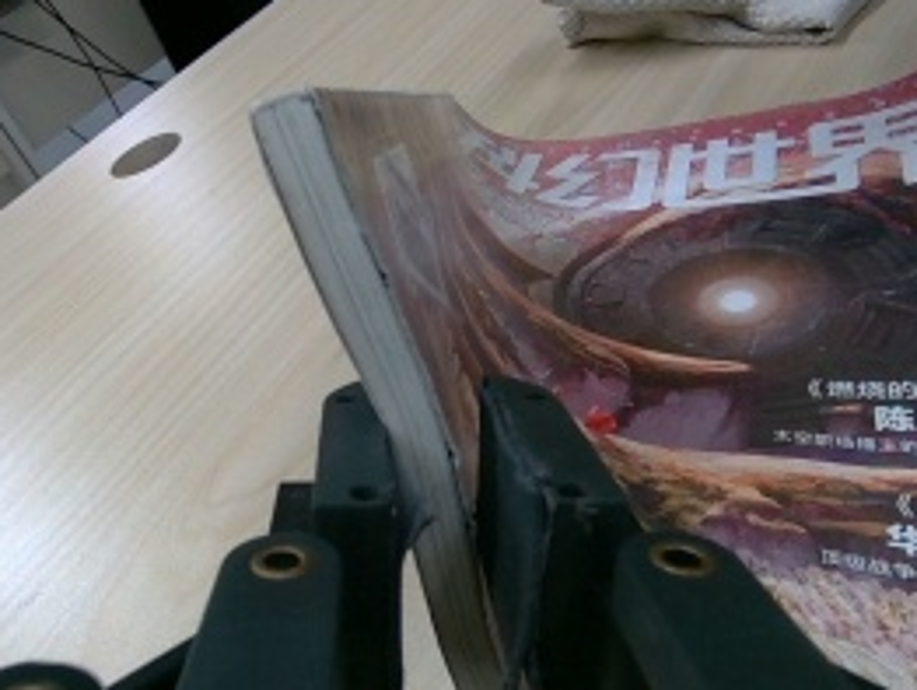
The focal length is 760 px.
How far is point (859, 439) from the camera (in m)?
0.173
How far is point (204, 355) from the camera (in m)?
0.303
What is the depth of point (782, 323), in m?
0.205
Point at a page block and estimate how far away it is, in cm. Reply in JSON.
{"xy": [404, 366], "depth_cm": 9.2}
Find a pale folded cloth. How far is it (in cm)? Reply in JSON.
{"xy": [722, 5], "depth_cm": 33.2}
